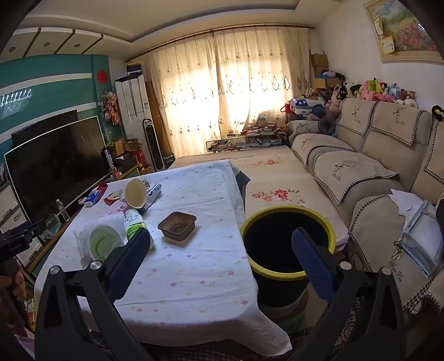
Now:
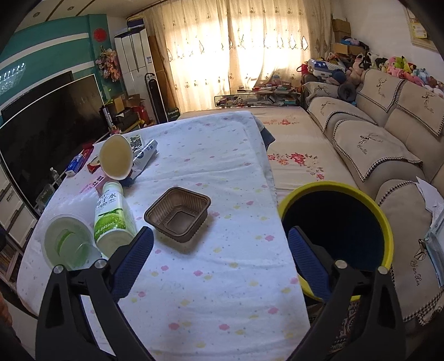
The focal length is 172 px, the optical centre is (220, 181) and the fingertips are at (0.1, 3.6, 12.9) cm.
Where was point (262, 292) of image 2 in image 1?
[224, 263]
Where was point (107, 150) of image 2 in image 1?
[129, 188]
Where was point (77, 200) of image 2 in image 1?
[111, 217]
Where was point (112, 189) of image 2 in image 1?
[134, 213]
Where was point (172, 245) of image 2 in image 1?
[174, 243]
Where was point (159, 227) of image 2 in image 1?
[166, 234]
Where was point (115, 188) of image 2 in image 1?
[136, 213]
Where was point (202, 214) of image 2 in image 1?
[191, 224]
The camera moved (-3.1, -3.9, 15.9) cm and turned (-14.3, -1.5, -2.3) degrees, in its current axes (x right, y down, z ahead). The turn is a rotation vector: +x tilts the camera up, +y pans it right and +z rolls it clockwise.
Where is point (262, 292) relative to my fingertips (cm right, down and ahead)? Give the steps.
Same point in image 1: (224, 263)
Lens distortion: too large to triangulate
Estimated depth ≈ 14.0 cm
Right of the camera ≈ 4.2 cm
Down from the camera ≈ 10.9 cm
Offset = (right, down, depth) - fingertips = (4.2, 10.9, 14.0) - (0.1, 3.6, 12.9) = (4.1, 7.3, 1.1) cm
Would the fingertips close on that exact spot? no
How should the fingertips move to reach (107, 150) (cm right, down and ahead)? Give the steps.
Same point in image 1: (129, 188)
Lens distortion: too large to triangulate
Estimated depth ≈ 24.6 cm
Right of the camera ≈ -19.5 cm
Down from the camera ≈ -5.5 cm
Offset = (right, down, depth) - fingertips = (-19.5, -5.5, 24.6) - (0.1, 3.6, 12.9) = (-19.6, -9.1, 11.7) cm
Would the fingertips close on that exact spot? no
